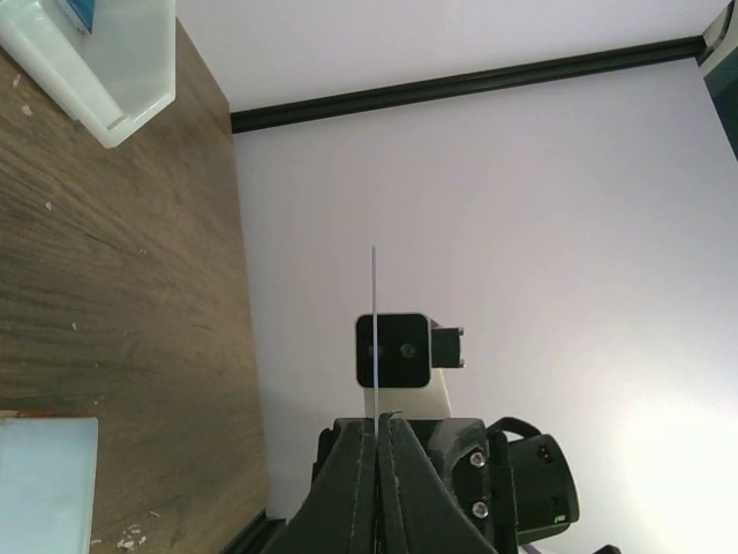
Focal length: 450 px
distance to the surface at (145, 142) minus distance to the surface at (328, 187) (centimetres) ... -39
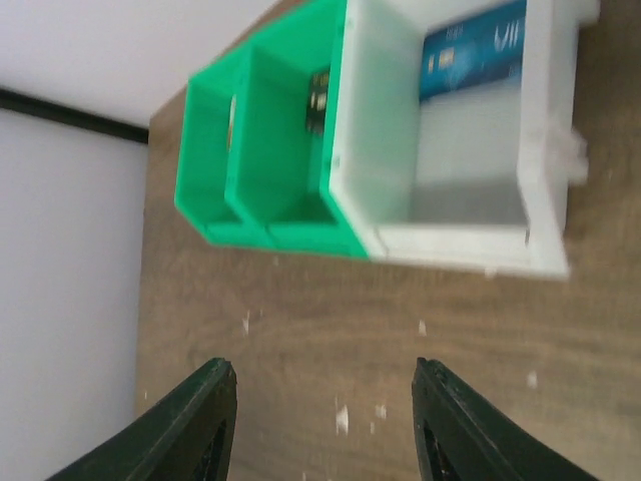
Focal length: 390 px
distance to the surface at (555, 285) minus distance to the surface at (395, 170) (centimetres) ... -6
